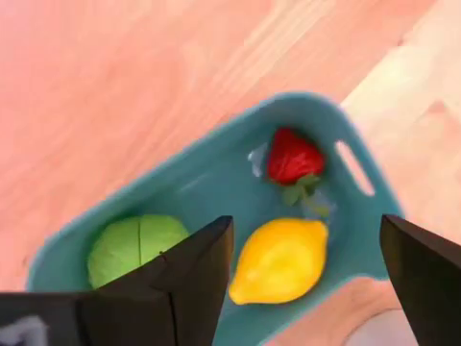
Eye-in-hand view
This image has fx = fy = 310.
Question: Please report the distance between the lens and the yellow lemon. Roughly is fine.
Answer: 0.16 m

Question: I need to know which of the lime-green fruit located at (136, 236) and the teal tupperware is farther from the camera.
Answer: The teal tupperware

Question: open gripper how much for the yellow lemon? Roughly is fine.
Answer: 0.05 m

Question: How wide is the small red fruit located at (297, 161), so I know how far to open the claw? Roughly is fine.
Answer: 0.03 m

